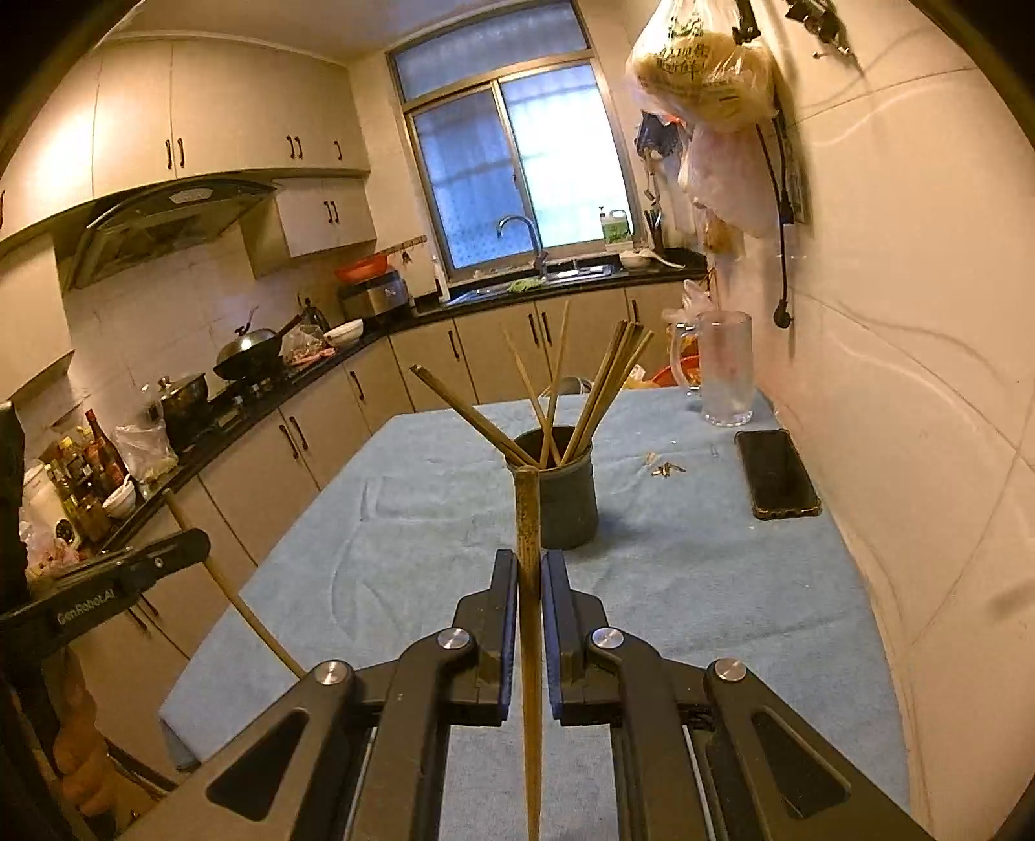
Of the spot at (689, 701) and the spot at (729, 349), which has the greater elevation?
It's the spot at (689, 701).
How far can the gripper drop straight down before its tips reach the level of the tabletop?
I'd estimate 18.0 cm.
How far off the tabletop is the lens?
It's 27.6 cm up.
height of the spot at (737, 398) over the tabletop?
Its height is 4.0 cm.
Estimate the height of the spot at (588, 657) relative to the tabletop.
Its height is 19.9 cm.
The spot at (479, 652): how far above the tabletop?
It's 20.4 cm up.
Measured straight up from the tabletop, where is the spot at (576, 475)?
It's 8.0 cm up.
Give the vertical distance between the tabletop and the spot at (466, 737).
Its height is 0.0 cm.
